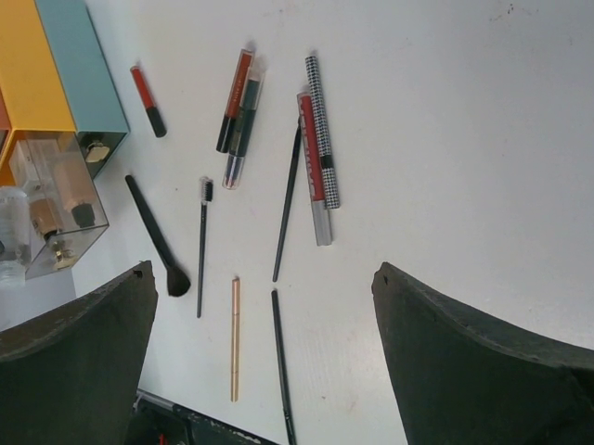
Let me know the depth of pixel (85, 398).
87 mm
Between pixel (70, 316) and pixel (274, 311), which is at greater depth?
pixel (274, 311)
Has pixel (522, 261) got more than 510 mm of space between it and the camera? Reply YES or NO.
NO
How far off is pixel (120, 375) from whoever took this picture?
108 mm
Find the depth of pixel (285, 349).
408 mm
